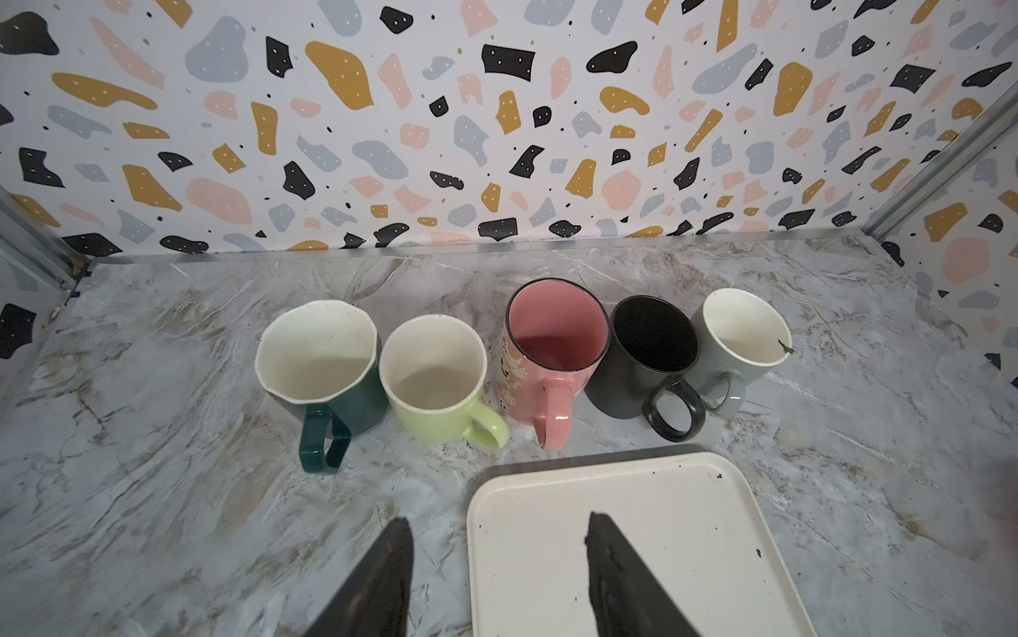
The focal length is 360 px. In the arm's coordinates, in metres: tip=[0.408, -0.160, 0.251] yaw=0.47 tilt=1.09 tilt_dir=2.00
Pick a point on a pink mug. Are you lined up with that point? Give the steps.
Pink mug: at (556, 319)
Spot straight below the gripper: (471, 588)
Gap right in the image ~ 0.070 m
Gap up in the image ~ 0.195 m
Image right, in the arm's axes = (cos(yaw), sin(yaw)) = (cos(0.47), sin(0.47)) = (0.892, 0.453)
Image up, in the arm's axes = (-sin(yaw), cos(yaw)) = (-0.453, 0.892)
Move = gap right * image right + gap up * image up = 0.070 * (0.892, 0.453) + 0.195 * (-0.453, 0.892) = (-0.026, 0.206) m
Target = tip + move = (0.408, -0.160) + (-0.026, 0.206) = (0.382, 0.046) m
Length of the move = sqrt((-0.026)**2 + 0.206**2) = 0.208 m
Lined up (within 0.02 m)? 0.208 >= 0.02, so no
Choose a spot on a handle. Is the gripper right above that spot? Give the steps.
Handle: at (676, 386)
Spot straight below the gripper: (471, 588)
Gap right in the image ~ 0.173 m
Gap up in the image ~ 0.135 m
Image right, in the arm's axes = (cos(yaw), sin(yaw)) = (cos(0.47), sin(0.47)) = (0.892, 0.453)
Image up, in the arm's axes = (-sin(yaw), cos(yaw)) = (-0.453, 0.892)
Move = gap right * image right + gap up * image up = 0.173 * (0.892, 0.453) + 0.135 * (-0.453, 0.892) = (0.093, 0.199) m
Target = tip + move = (0.408, -0.160) + (0.093, 0.199) = (0.501, 0.039) m
Length of the move = sqrt(0.093**2 + 0.199**2) = 0.220 m
Lined up (within 0.02 m)? 0.220 >= 0.02, so no
